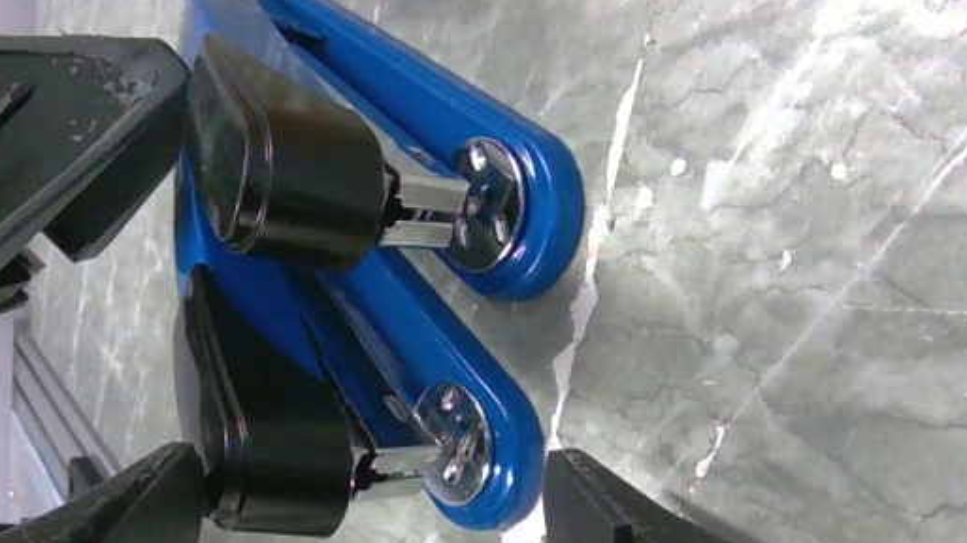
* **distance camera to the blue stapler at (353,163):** 14cm
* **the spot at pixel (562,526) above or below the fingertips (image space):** below
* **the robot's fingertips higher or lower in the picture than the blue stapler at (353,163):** lower
